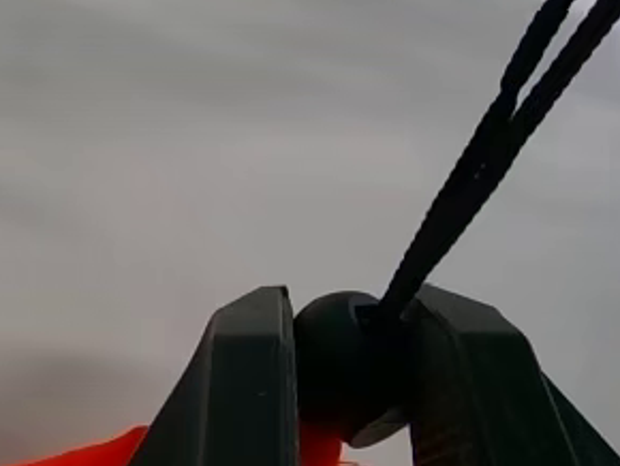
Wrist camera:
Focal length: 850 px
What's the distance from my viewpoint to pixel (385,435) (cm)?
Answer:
about 9.9 cm
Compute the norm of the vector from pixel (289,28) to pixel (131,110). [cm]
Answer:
about 7.4 cm
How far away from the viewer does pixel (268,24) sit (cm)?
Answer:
about 24.3 cm
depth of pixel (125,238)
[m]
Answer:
about 0.161 m
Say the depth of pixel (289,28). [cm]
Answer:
about 24.7 cm
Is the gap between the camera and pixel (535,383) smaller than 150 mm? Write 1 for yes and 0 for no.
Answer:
1
